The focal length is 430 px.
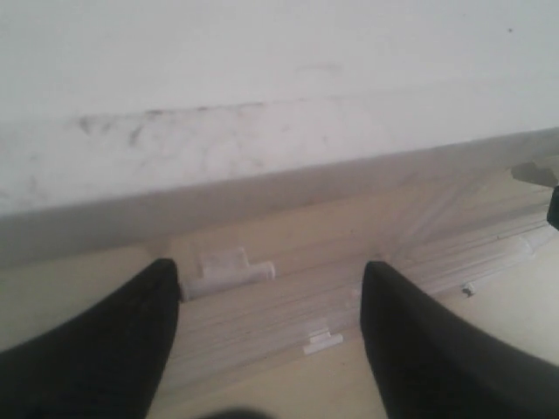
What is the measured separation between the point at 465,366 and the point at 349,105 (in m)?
0.056

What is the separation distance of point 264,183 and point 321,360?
0.272 meters

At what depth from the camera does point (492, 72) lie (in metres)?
0.126

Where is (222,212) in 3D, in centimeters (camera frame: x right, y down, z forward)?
(-1.1, 0.4, 8.4)

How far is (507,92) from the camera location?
12.1 centimetres

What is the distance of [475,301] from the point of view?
0.384 m

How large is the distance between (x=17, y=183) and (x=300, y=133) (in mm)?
50

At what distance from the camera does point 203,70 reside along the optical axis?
0.320 ft

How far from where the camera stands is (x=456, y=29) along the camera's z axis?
136 mm

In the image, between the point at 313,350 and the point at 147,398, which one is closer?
the point at 147,398

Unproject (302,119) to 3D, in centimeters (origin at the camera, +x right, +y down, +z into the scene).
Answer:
(0.5, -1.5, 8.9)

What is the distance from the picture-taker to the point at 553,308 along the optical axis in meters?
0.400

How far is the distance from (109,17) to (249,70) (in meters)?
0.033

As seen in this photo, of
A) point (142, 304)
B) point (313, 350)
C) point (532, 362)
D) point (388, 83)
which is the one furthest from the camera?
point (313, 350)

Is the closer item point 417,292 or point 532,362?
point 532,362

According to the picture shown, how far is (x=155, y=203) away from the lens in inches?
2.92

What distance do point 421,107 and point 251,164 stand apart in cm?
4.8

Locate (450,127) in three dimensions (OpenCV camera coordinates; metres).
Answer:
(0.041, -0.015, 0.103)

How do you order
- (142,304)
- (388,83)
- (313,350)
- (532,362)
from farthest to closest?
(313,350) > (388,83) > (142,304) > (532,362)

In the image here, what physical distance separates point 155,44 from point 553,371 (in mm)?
98

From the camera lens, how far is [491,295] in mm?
392

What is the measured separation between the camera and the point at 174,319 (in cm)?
11.5

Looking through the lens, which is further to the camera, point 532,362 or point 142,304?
point 142,304
